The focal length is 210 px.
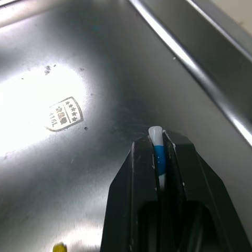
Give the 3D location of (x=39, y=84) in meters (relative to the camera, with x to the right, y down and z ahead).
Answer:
(-0.056, -0.027, 0.135)

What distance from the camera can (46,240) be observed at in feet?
0.302

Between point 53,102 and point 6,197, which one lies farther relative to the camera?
point 53,102

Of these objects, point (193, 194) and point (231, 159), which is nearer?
point (193, 194)

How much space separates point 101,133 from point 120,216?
6.1 centimetres

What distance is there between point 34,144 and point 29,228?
0.042m

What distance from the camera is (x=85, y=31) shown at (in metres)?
0.156

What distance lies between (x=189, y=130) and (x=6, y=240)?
102 millimetres

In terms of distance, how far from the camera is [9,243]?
0.093 m

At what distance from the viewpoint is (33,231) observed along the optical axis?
94mm

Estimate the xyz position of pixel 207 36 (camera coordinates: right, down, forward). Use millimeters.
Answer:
(48, -53, 118)

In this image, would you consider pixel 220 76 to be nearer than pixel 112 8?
Yes

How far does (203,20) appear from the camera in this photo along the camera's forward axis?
120 mm

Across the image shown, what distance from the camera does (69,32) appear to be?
15.7 centimetres

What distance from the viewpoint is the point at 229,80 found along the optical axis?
4.34 inches

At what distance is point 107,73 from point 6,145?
72 millimetres

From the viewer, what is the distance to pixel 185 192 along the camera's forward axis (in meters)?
0.061
